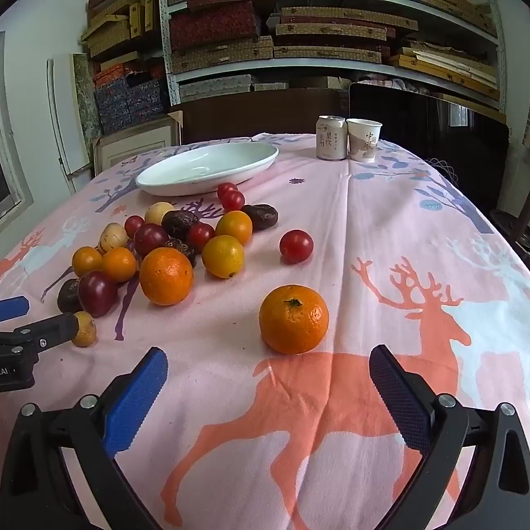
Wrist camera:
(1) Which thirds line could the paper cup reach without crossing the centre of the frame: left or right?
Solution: right
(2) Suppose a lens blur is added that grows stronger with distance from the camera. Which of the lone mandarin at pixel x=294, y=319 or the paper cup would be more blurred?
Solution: the paper cup
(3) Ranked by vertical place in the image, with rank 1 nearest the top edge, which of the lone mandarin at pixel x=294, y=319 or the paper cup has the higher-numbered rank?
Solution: the lone mandarin
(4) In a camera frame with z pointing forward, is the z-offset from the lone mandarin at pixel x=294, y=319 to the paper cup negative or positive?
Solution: positive
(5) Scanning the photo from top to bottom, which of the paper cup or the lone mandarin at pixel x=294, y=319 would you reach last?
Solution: the lone mandarin
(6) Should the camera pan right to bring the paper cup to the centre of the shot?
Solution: yes
